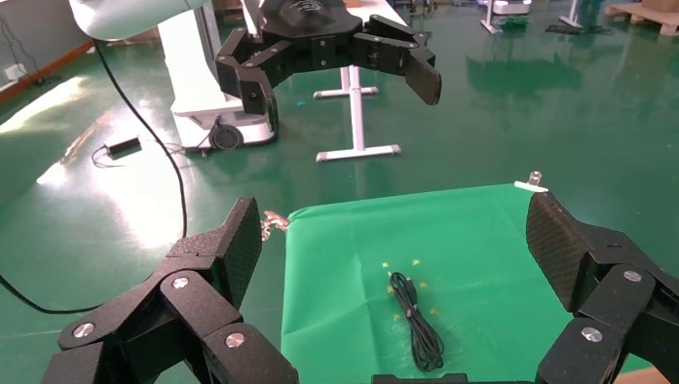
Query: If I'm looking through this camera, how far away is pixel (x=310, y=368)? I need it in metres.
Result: 0.628 m
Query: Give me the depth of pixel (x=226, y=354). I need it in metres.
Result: 0.080 m
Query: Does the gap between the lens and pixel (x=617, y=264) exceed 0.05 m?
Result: Yep
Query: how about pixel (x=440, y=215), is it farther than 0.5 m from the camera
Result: Yep
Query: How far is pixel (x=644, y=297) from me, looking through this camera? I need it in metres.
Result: 0.087 m
